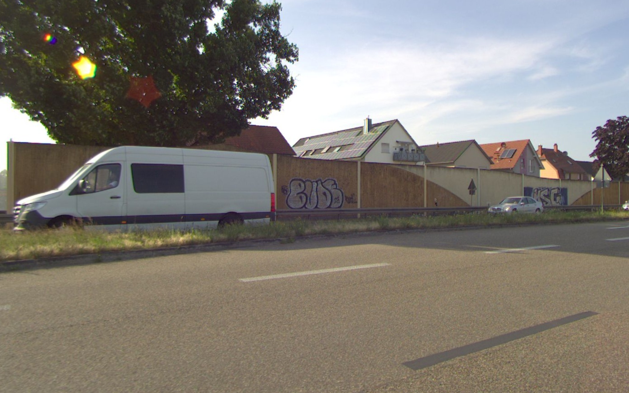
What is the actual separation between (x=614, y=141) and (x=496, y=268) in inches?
2545

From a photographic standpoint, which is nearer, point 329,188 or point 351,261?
point 351,261

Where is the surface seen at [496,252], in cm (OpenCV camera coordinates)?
(390, 116, 949)

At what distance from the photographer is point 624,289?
21.3 ft

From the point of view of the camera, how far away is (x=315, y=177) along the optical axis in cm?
2650

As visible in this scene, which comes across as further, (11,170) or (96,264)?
(11,170)

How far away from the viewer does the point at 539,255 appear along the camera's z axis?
9420 millimetres

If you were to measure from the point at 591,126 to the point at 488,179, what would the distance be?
3686 centimetres

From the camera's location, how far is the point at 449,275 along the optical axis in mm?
7248

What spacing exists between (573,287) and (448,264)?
6.79ft

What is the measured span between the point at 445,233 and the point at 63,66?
21.2m

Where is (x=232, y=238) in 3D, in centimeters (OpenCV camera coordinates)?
(-189, 94, 1038)

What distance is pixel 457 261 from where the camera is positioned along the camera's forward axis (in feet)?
28.1

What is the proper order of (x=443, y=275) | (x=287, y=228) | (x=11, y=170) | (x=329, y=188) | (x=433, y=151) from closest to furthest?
(x=443, y=275) < (x=287, y=228) < (x=11, y=170) < (x=329, y=188) < (x=433, y=151)

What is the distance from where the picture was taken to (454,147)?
66.4 metres

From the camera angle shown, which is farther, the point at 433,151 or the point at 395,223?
the point at 433,151

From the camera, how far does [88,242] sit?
8565 mm

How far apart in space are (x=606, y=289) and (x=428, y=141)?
2744 inches

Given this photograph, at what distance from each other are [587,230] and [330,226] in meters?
9.01

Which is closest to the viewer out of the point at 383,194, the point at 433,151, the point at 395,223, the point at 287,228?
the point at 287,228

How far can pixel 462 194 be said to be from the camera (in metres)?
33.9

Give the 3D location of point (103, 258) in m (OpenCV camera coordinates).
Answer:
(-3.79, 1.07, 8.10)

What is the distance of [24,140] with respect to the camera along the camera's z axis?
18510mm
